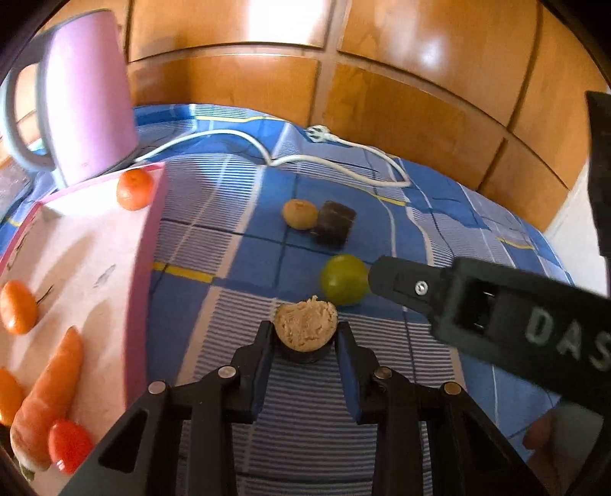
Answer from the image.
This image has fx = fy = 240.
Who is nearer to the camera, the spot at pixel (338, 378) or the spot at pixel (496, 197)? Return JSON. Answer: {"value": "spot at pixel (338, 378)"}
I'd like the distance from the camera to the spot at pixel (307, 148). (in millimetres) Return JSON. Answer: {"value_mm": 309}
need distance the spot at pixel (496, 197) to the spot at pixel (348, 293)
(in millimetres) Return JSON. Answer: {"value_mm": 531}
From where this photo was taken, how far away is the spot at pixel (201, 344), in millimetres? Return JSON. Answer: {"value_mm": 115}
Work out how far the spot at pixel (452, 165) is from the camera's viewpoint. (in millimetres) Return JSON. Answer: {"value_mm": 366}
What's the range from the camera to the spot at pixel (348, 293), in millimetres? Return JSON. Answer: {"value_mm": 136}
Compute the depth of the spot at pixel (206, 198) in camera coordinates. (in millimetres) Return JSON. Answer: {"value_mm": 199}
